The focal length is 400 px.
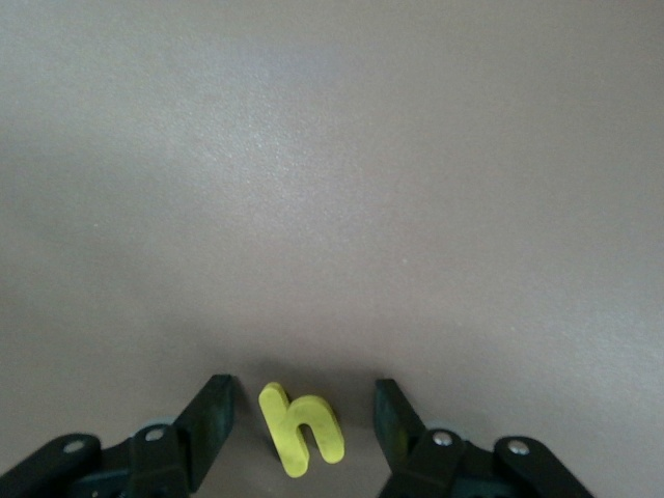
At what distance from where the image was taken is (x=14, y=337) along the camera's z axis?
6.17 inches

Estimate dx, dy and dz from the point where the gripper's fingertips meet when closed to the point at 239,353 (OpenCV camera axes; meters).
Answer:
(-0.026, -0.020, -0.009)

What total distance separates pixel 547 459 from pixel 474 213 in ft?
0.286

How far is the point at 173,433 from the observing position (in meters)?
0.112

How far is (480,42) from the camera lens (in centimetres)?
16.0

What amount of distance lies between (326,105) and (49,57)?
4.55 inches

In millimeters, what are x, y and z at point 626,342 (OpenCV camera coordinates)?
(112, 35, 152)

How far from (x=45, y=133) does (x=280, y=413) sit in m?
0.146

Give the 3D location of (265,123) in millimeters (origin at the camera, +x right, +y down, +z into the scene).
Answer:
(-28, -50, 160)

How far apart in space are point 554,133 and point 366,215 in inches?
3.19

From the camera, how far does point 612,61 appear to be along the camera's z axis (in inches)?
6.24

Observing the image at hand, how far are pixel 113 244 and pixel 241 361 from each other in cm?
6.9

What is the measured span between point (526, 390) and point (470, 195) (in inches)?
3.06

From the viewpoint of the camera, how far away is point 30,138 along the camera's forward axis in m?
0.161

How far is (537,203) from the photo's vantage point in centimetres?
15.6

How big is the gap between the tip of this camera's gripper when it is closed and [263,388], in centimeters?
2.0

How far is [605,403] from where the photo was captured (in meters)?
0.151

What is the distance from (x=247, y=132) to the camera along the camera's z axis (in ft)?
0.524

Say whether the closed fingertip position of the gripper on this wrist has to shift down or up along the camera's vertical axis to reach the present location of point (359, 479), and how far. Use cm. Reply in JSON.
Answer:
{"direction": "down", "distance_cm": 2.7}

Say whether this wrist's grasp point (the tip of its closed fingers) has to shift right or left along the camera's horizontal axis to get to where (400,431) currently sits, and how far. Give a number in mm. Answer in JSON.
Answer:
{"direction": "right", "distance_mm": 30}

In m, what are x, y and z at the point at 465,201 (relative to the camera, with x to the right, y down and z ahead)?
(0.051, -0.019, 0.156)

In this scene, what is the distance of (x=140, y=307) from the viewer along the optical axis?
156 mm
